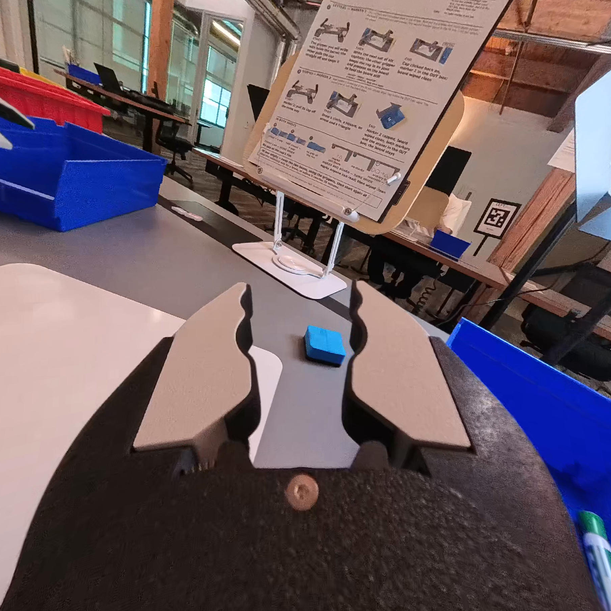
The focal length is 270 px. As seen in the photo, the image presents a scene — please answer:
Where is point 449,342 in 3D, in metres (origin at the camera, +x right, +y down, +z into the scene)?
(0.163, 0.041, 0.313)

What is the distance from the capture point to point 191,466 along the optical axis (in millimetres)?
63

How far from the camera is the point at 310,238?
7.412ft

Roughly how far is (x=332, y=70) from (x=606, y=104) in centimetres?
39.4

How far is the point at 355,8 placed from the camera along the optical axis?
1.445ft

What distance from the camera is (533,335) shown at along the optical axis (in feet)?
6.411

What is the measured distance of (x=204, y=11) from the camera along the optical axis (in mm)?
4252

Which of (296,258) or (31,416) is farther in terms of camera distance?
(296,258)

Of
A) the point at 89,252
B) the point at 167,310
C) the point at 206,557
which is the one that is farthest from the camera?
the point at 89,252

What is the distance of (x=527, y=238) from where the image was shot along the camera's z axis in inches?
83.93

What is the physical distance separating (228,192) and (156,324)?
2.600 meters

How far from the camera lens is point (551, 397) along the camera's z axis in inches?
12.53

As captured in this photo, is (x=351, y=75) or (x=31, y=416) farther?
(x=351, y=75)

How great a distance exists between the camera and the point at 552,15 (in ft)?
9.704

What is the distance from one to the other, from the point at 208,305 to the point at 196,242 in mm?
465

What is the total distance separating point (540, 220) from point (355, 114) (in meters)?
2.375

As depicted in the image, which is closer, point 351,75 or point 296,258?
point 351,75

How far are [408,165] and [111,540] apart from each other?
18.91 inches

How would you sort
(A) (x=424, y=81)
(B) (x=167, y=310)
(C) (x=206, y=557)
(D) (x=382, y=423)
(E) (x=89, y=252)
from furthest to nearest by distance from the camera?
(A) (x=424, y=81) → (E) (x=89, y=252) → (B) (x=167, y=310) → (D) (x=382, y=423) → (C) (x=206, y=557)

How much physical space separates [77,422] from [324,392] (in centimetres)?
21.3

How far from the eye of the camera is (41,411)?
0.611ft

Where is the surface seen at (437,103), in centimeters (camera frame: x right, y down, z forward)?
(19.2, -29.6, 39.3)

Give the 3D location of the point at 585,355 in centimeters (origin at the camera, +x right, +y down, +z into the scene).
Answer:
(173.4, 30.2, 171.2)
